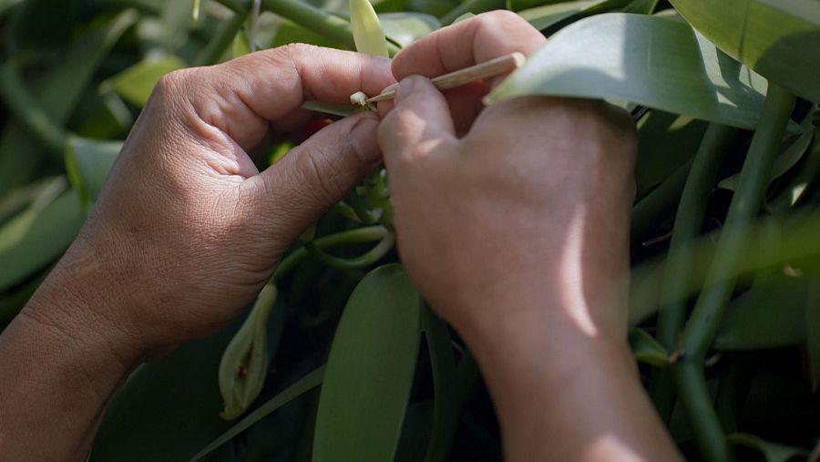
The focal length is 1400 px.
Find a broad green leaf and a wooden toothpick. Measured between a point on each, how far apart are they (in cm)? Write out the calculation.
Broad green leaf: pixel (640, 70), depth ≈ 44.3 cm
Wooden toothpick: pixel (466, 75), depth ≈ 47.7 cm
Difference in the image plane ≈ 5.4 cm
Depth difference = 47.7 − 44.3 = 3.4 cm
Straight-line distance = √(difference in the image plane² + depth difference²) = √(5.4² + 3.4²) = 6.4 cm
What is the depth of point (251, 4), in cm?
64.0
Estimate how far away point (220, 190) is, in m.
0.540
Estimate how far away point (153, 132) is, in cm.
55.6
